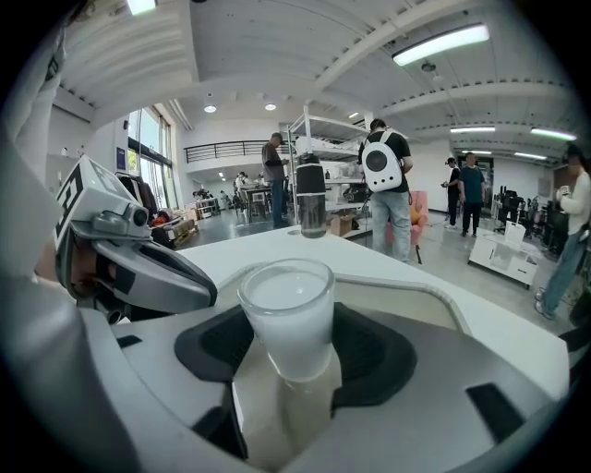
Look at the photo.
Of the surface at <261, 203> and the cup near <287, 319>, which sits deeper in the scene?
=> the surface at <261, 203>
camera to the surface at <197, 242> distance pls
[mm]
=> 2245 millimetres
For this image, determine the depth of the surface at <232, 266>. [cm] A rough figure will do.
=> 31 centimetres
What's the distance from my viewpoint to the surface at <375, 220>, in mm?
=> 1369 millimetres
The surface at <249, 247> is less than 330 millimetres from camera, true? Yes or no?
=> no
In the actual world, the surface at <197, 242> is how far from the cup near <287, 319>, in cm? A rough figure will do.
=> 282 centimetres
